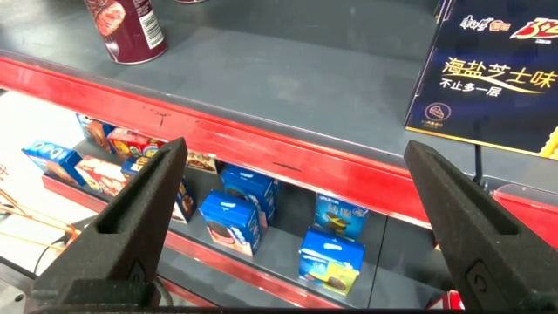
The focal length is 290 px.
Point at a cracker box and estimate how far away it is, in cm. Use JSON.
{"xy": [332, 255], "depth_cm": 45.9}
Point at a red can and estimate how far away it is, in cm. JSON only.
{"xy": [126, 23], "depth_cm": 29.1}
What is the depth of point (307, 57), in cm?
31.9
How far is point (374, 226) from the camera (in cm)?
62.6
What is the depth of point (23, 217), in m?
0.834
